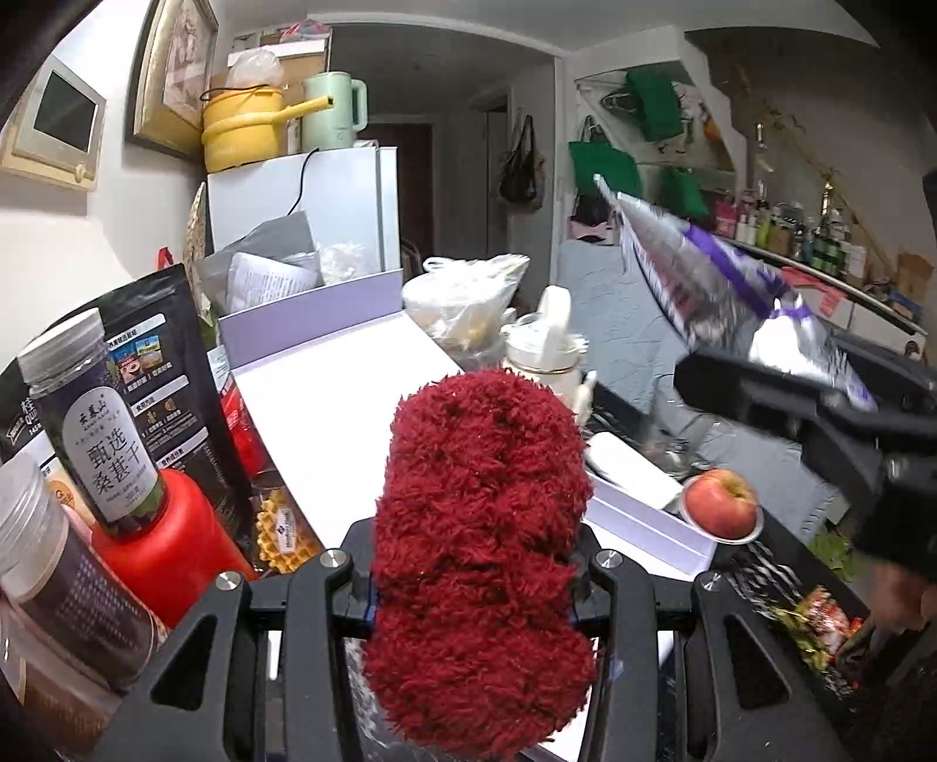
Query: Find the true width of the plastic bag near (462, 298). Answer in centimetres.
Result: approx. 13.9 centimetres
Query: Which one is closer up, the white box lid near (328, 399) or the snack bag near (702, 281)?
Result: the snack bag
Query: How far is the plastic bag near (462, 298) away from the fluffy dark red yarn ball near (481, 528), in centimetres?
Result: approx. 38.8 centimetres
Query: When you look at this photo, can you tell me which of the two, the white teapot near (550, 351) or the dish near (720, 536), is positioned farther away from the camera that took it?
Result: the white teapot
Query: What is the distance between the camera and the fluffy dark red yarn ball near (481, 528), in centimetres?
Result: approx. 7.3 centimetres
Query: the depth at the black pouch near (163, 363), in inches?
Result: approx. 8.1 inches
